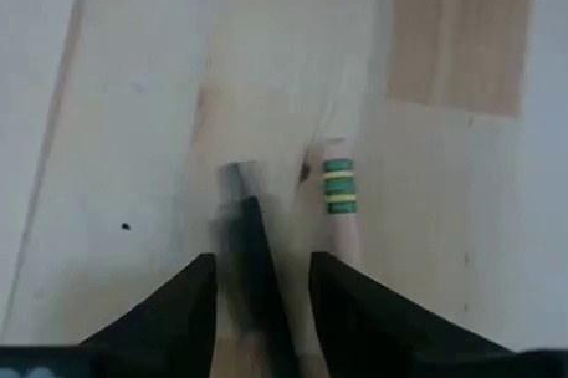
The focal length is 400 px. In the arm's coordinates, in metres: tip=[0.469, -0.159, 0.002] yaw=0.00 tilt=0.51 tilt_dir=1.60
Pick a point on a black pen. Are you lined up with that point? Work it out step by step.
Black pen: pixel (260, 262)
Spot straight below the gripper: (267, 272)
Gap right in the picture ≈ -0.002 m
Gap up in the picture ≈ 0.003 m
Picture right, in the arm's axes = (cos(yaw), sin(yaw)) = (cos(0.00), sin(0.00)) = (1.000, 0.000)
Picture up, in the arm's axes = (-sin(yaw), cos(yaw)) = (0.000, 1.000)
Move = gap right × picture right + gap up × picture up = -0.002 × (1.000, 0.000) + 0.003 × (0.000, 1.000) = (-0.002, 0.003) m
Target = tip + move = (0.469, -0.159) + (-0.002, 0.003) = (0.467, -0.156) m
Length of the move = √((-0.002)² + 0.003²) = 0.004 m
Lined up (within 0.02 m)? 0.004 < 0.02, so yes
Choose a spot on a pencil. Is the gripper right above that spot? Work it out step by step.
Pencil: pixel (339, 208)
Spot straight below the gripper: (267, 272)
Gap right in the picture ≈ 0.019 m
Gap up in the picture ≈ 0.017 m
Picture right, in the arm's axes = (cos(yaw), sin(yaw)) = (cos(0.00), sin(0.00)) = (1.000, 0.000)
Picture up, in the arm's axes = (-sin(yaw), cos(yaw)) = (0.000, 1.000)
Move = gap right × picture right + gap up × picture up = 0.019 × (1.000, 0.000) + 0.017 × (0.000, 1.000) = (0.019, 0.017) m
Target = tip + move = (0.469, -0.159) + (0.019, 0.017) = (0.488, -0.142) m
Length of the move = √(0.019² + 0.017²) = 0.025 m
Lined up (within 0.02 m)? 0.025 ≥ 0.02, so no
